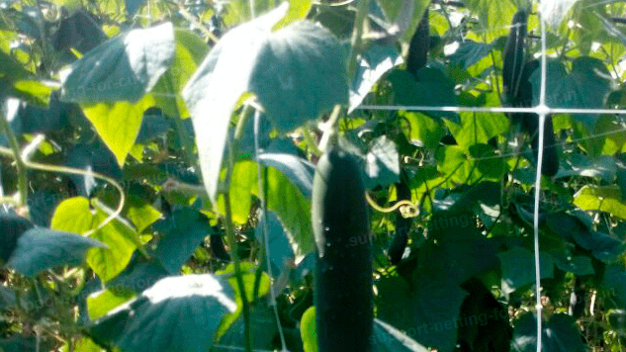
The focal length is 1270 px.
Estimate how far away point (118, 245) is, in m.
1.367
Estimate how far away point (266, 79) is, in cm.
98.8
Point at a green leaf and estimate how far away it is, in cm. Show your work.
Position in the image: (264, 79)
Endpoints: (194, 126), (335, 39)
Span in the image = √((335 − 194)² + (126 − 39)²) = 166 px
True span ≈ 13.0 cm
Distance = focal length × true span / span in the image = 1270 × 13.0 / 166 = 99.5 cm
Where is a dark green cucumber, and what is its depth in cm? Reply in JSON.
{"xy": [343, 285], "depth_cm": 112.2}
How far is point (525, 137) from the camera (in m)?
1.672
